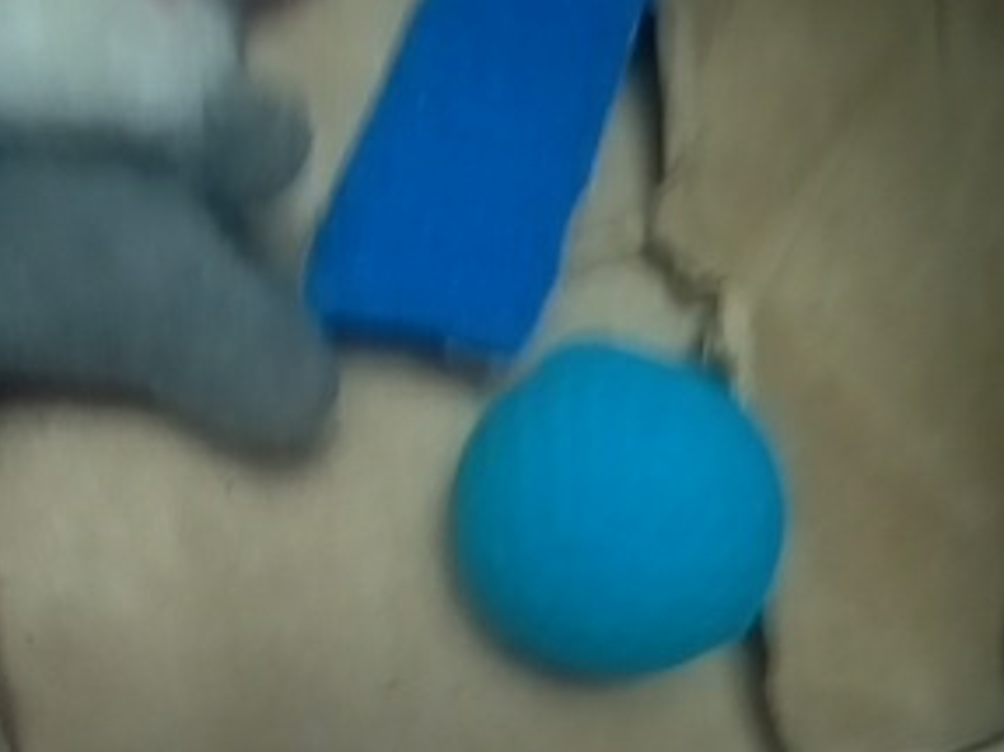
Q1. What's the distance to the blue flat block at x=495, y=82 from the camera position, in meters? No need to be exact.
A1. Approximately 0.14 meters.

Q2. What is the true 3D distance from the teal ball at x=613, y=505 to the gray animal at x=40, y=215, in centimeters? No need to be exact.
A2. My estimate is 7 centimeters.

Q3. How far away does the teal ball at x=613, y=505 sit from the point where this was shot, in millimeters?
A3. The teal ball at x=613, y=505 sits about 131 millimeters away.

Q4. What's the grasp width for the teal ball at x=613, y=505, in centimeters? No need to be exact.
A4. It measures about 4 centimeters.

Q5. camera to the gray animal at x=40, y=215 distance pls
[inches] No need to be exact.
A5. Estimated at 5 inches.

